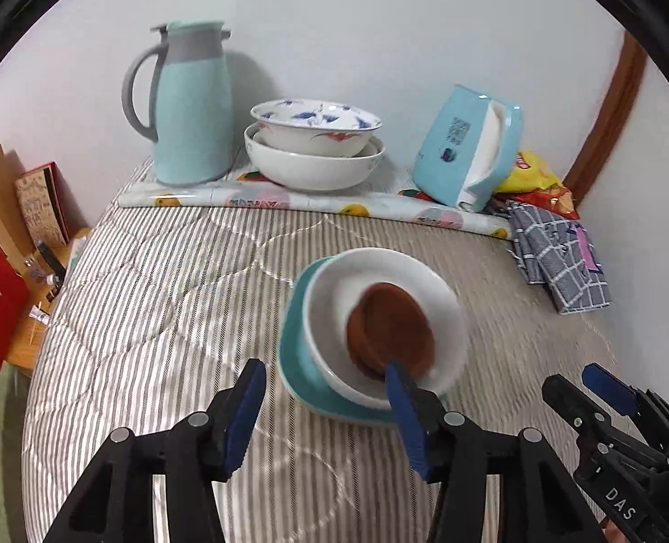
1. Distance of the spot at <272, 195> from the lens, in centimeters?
33.0 centimeters.
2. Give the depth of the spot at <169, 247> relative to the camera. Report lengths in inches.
10.9 inches.
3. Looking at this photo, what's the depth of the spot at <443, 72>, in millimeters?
372 millimeters.
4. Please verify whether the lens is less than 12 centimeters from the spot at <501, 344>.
No.
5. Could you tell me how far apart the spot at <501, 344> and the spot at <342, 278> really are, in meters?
0.217 meters.
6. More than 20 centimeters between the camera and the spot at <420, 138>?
Yes.
